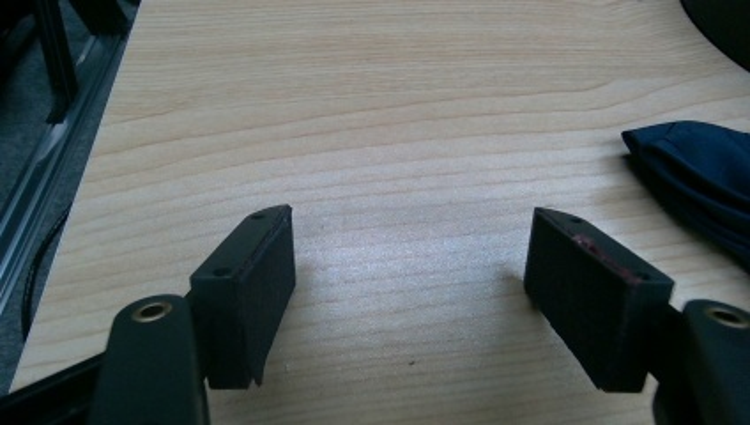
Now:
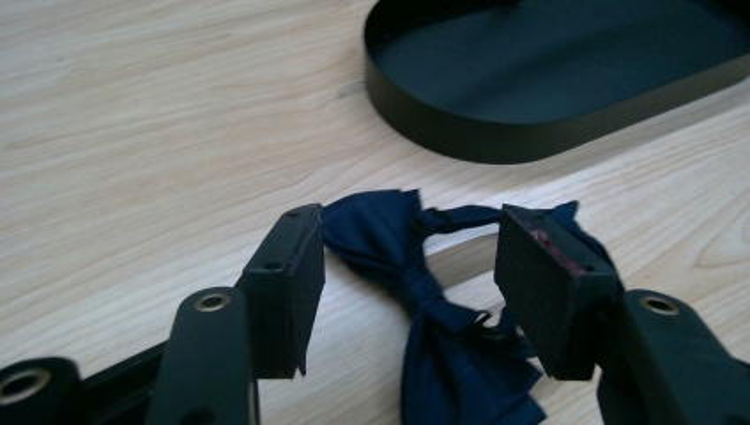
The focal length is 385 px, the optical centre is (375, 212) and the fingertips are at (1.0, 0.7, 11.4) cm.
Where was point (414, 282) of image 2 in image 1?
out of view
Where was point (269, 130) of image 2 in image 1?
[544, 17]
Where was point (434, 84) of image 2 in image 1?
out of view
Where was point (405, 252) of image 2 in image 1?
out of view
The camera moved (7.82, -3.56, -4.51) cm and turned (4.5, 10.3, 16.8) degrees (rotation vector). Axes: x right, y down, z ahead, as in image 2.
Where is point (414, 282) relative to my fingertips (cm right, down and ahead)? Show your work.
Match in image 1: out of view, so can't triangulate
Depth by eye: about 16.1 cm
Right of the camera = (x - centre x) * depth / focal length = (414 - 375) * 16.1 / 385 = 1.6 cm
Down from the camera = (y - centre y) * depth / focal length = (282 - 212) * 16.1 / 385 = 2.9 cm
From the fingertips = (right, down, depth) - fingertips = (1.6, 2.9, 16.1) - (1.0, 0.7, 11.4) = (0.6, 2.2, 4.7) cm
Between the fingers? no
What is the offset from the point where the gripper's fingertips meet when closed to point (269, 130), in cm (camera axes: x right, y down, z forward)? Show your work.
Match in image 1: (544, 17)
Lens distortion: small
Without the rotation = (544, 17) rotated by (-4.5, -10.3, -16.8) degrees = (410, 34)
Parallax in x = 410 - 269 = 141 px
Pixels from centre = 410 - 375 = 35 px
Depth = (focal length * move right - pixels from centre * move ahead) / parallax = (385 * 7.82 - 35 * (-4.51)) / 141 = (3010.7 - (-157.85)) / 141 = 3168.55 / 141 = 22.5 cm
Right of the camera = (x - centre x) * depth / focal length = (269 - 375) * 22.5 / 385 = -6.2 cm
Down from the camera = (y - centre y) * depth / focal length = (130 - 212) * 22.5 / 385 = -4.8 cm
From the fingertips = (right, down, depth) - fingertips = (-6.2, -4.8, 22.5) - (1.0, 0.7, 11.4) = (-7.2, -5.5, 11.1) cm
Between the fingers? no
